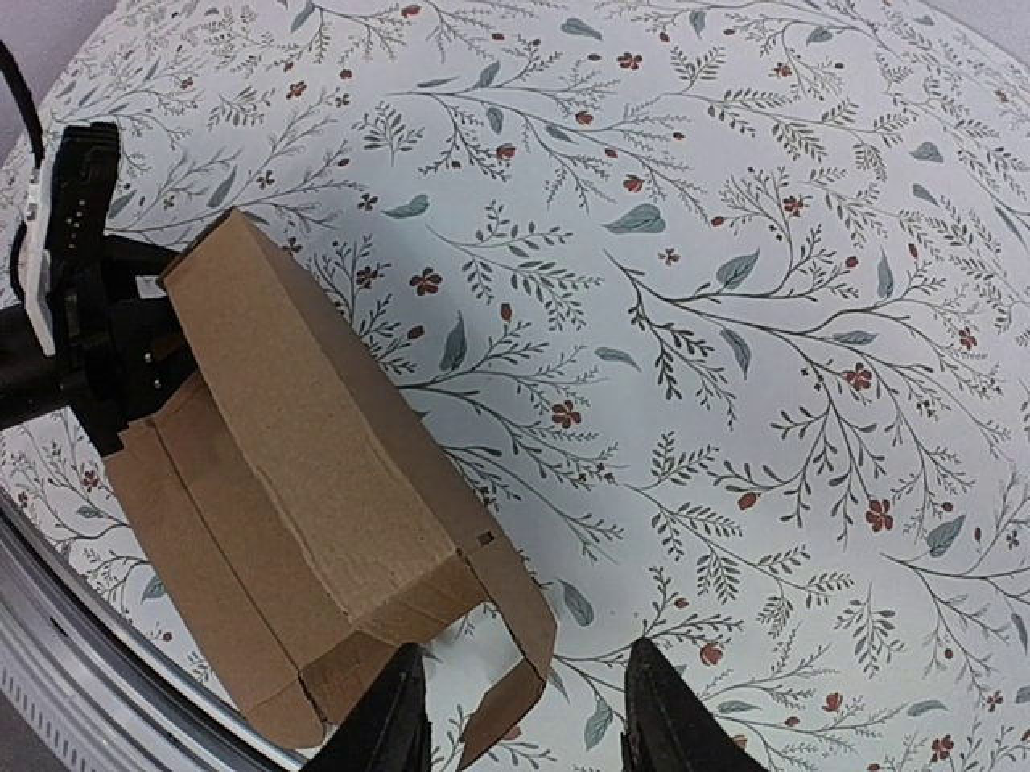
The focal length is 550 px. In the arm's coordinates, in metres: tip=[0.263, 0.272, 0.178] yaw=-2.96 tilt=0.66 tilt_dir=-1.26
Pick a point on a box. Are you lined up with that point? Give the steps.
Box: pixel (313, 534)
Where the gripper would land if it went straight down: (558, 566)
Error right in the picture ≈ -0.081 m
Error up in the picture ≈ 0.020 m
Picture right, in the arm's axes = (cos(yaw), sin(yaw)) = (cos(-2.96), sin(-2.96)) = (-0.984, -0.181)
Picture up, in the arm's axes = (-sin(yaw), cos(yaw)) = (0.181, -0.984)
Move = error right × picture right + error up × picture up = -0.081 × (-0.984, -0.181) + 0.020 × (0.181, -0.984) = (0.083, -0.005) m
Goal = tip + move = (0.263, 0.272) + (0.083, -0.005) = (0.346, 0.267) m
Distance to move = √(0.083² + (-0.005)²) = 0.083 m
Lined up (within 0.02 m)? 0.083 ≥ 0.02, so no
